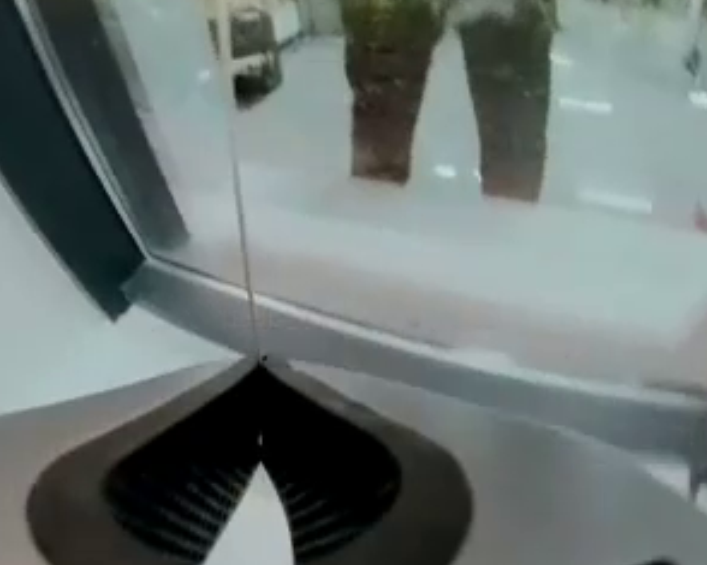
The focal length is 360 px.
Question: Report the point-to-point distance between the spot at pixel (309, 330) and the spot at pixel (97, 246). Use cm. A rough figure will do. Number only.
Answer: 35

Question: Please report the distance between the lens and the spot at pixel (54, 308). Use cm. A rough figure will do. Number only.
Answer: 48

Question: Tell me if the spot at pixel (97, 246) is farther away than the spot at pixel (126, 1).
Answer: yes

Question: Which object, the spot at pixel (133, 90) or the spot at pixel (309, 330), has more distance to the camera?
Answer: spot at pixel (309, 330)

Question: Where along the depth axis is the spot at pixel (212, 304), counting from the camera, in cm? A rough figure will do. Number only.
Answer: 53

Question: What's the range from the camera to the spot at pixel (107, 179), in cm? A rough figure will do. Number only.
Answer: 44

